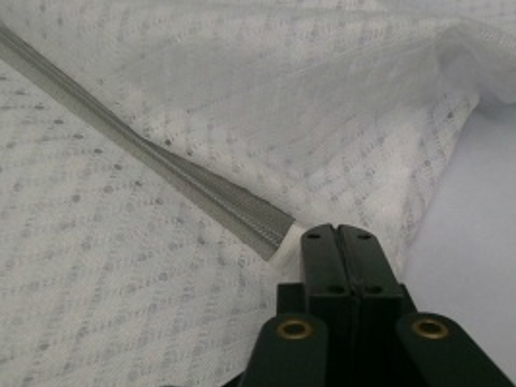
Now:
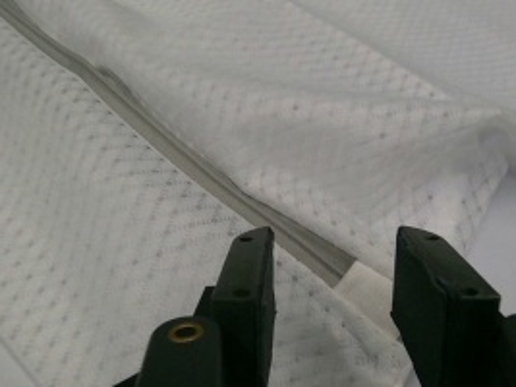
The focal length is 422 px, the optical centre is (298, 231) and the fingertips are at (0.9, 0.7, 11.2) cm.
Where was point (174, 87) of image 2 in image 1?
[34, 11]
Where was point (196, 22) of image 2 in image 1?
out of view
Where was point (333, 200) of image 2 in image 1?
[259, 149]
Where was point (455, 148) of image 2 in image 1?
[407, 73]
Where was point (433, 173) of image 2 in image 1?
[384, 108]
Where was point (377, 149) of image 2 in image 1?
[307, 80]
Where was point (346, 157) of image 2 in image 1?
[269, 92]
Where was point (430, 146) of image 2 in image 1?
[374, 72]
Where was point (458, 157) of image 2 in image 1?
[414, 87]
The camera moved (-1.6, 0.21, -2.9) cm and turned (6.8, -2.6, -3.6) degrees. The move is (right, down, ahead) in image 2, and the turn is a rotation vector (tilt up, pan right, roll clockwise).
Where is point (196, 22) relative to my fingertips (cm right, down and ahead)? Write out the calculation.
In image 1: out of view, so can't triangulate
Depth ≈ 21.3 cm
Right of the camera ≈ -5.2 cm
Down from the camera ≈ -10.7 cm
From the fingertips = (right, down, depth) - fingertips = (-5.2, -10.7, 21.3) - (0.9, 0.7, 11.2) = (-6.1, -11.4, 10.1) cm
Between the fingers? no
